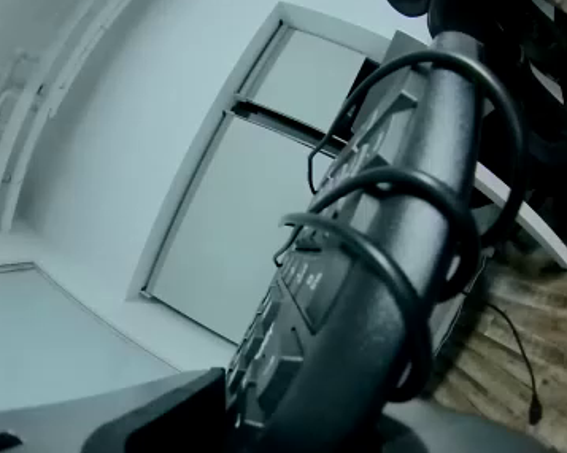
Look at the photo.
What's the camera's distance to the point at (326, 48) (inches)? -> 60 in
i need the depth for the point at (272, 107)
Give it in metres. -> 1.51 m
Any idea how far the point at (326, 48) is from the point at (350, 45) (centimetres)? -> 17 cm
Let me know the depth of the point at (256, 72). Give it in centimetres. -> 151 cm
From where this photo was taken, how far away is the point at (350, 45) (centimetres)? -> 150 cm
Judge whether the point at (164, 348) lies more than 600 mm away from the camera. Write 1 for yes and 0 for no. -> 1
